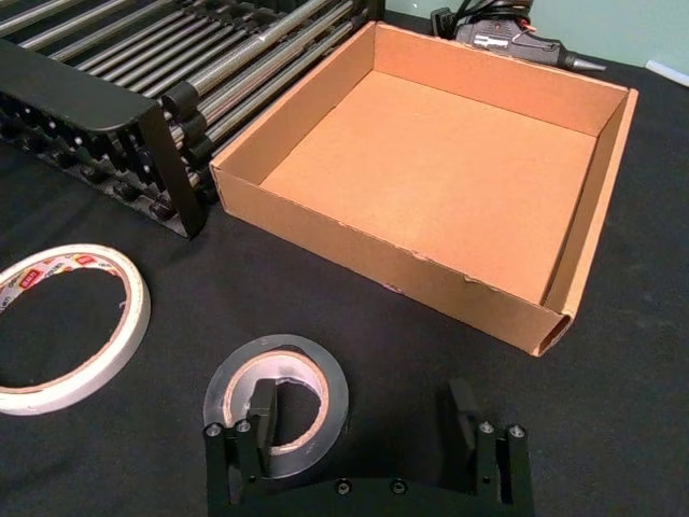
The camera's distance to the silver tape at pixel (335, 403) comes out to 184 millimetres.
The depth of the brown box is 227 millimetres.
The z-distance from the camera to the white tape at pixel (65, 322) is 223 millimetres.
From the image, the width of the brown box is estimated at 203 millimetres.
